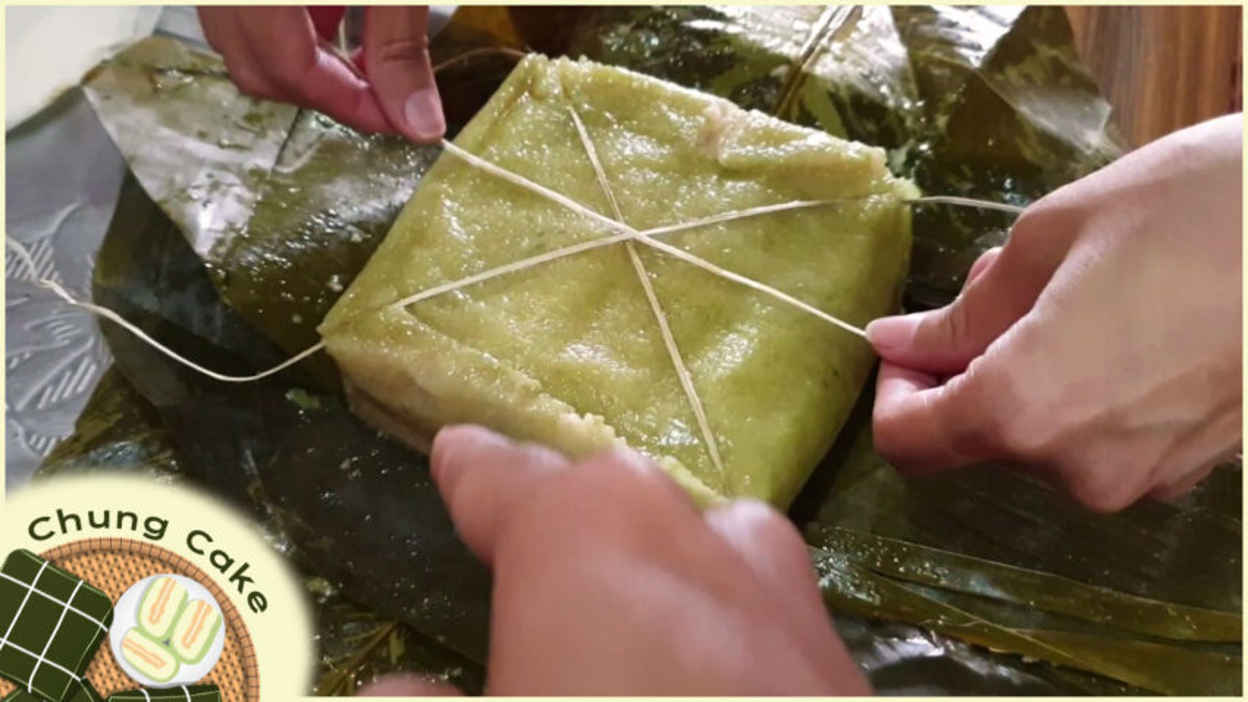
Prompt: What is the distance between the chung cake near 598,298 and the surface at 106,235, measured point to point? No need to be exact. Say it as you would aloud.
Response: one hundred eighty-two millimetres

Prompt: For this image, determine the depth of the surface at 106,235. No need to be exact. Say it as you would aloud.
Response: five hundred millimetres

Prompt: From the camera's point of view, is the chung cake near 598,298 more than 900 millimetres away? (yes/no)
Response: no

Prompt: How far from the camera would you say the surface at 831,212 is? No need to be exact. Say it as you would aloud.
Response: four hundred sixty-seven millimetres

